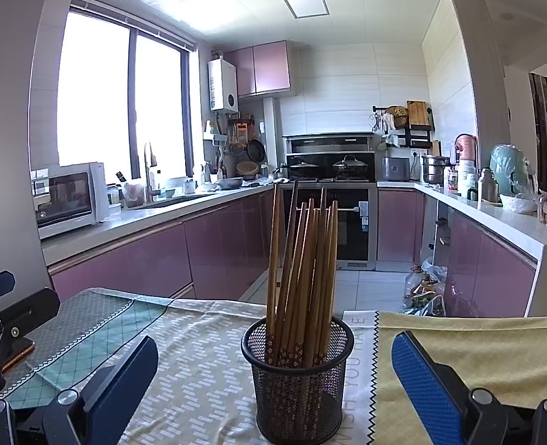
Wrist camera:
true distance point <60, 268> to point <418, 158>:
2.83 m
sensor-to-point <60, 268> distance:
0.66 m
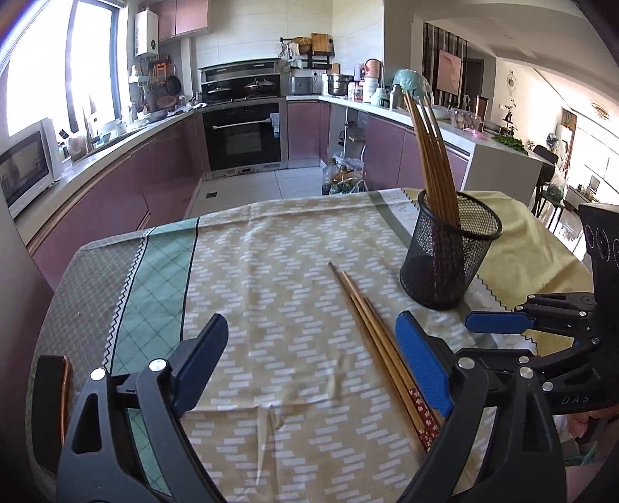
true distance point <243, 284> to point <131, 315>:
0.14 m
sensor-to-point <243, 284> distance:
0.24 m
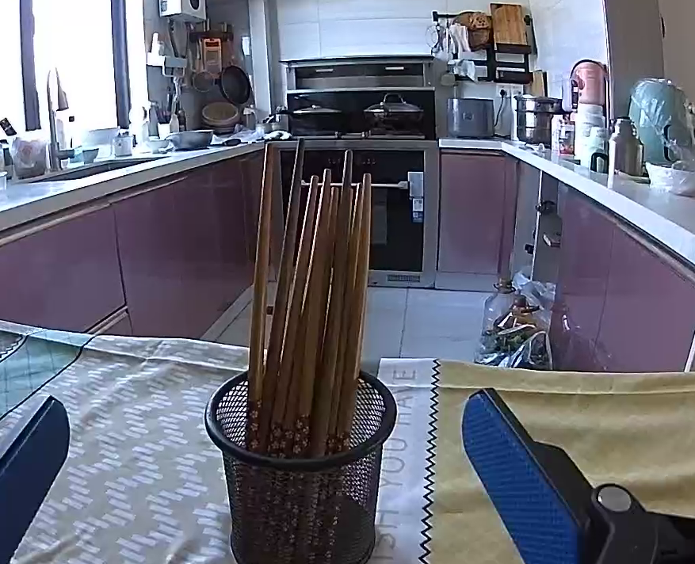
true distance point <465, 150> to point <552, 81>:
0.68 m
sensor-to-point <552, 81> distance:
2.28 m
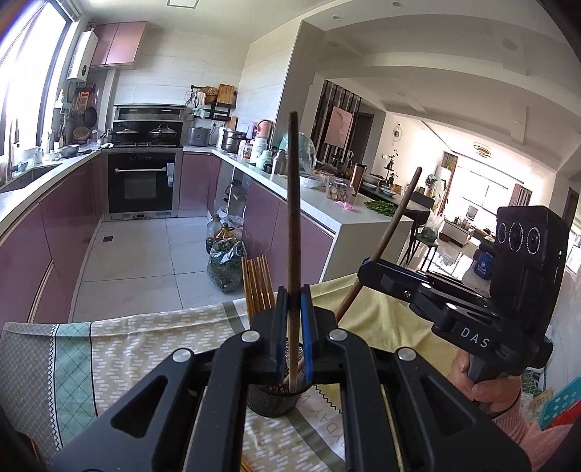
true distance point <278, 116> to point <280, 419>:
1.90 m
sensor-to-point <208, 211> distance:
2.42 m
